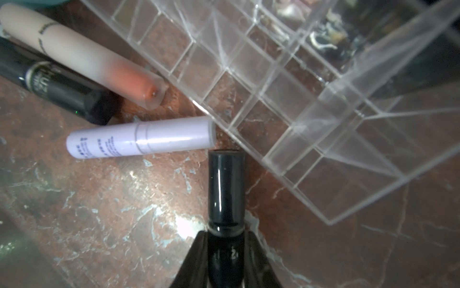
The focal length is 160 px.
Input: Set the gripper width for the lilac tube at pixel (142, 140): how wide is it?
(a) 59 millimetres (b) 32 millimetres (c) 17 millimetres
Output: c
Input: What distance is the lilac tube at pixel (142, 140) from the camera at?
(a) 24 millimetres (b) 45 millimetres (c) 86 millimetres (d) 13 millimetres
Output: c
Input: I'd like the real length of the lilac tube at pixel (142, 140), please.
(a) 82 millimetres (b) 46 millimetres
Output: a
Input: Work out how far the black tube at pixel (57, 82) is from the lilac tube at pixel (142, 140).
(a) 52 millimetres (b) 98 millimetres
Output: a
